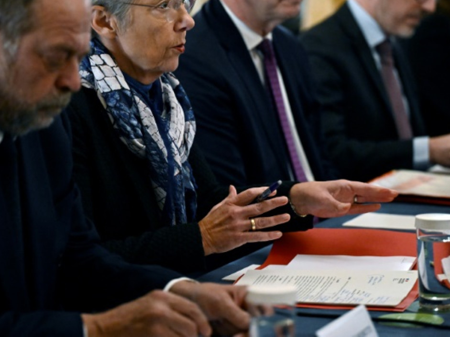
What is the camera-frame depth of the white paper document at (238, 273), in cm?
401.8
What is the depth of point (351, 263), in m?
4.141
